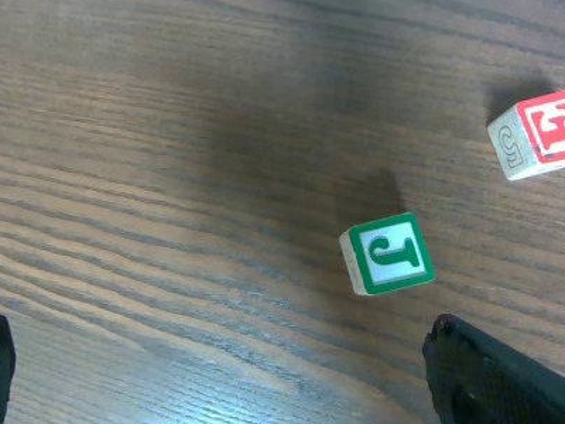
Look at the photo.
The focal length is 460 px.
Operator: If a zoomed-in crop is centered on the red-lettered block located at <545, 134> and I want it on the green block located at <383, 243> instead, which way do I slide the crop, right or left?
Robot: left
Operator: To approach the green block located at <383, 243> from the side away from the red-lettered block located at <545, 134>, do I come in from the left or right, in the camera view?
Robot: left
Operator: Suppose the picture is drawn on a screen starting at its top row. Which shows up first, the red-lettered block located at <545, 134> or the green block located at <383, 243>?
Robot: the red-lettered block
